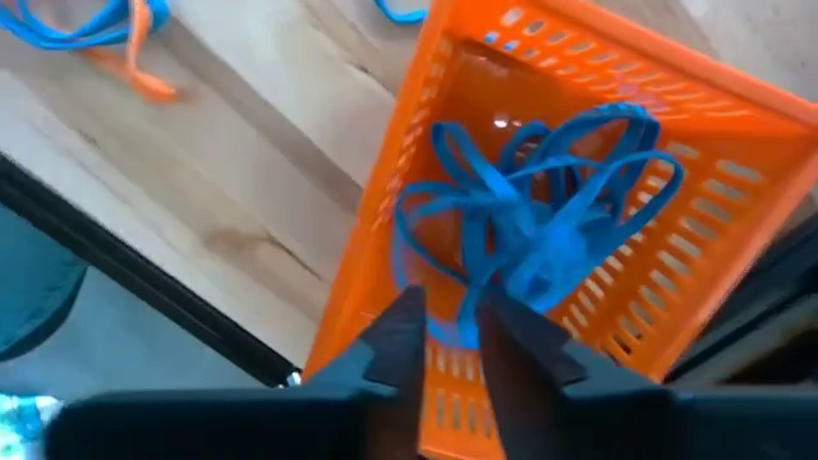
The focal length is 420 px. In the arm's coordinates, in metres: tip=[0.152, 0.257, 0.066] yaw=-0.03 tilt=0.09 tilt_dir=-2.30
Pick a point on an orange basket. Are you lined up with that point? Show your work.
Orange basket: at (716, 243)
Spot straight below the gripper: (453, 221)
Gap right in the image ≈ 0.081 m
Gap up in the image ≈ 0.004 m
Image right, in the arm's axes = (cos(yaw), sin(yaw)) = (cos(-0.03), sin(-0.03)) = (1.000, -0.030)
Image up, in the arm's axes = (-sin(yaw), cos(yaw)) = (0.030, 1.000)
Move = gap right × image right + gap up × image up = 0.081 × (1.000, -0.030) + 0.004 × (0.030, 1.000) = (0.081, 0.002) m
New position = tip + move = (0.152, 0.257) + (0.081, 0.002) = (0.233, 0.259) m
Length of the move = √(0.081² + 0.002²) = 0.081 m
Lined up (within 0.02 m)? 0.081 ≥ 0.02, so no
